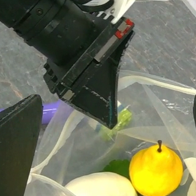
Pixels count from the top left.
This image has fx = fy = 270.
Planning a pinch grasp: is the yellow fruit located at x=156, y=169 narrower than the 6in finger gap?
yes
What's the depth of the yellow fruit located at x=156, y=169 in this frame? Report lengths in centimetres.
approximately 35.9cm
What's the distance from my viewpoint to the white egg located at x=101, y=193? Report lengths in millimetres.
approximately 323mm
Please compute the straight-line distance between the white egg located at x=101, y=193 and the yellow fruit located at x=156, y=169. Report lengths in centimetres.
approximately 8.3cm
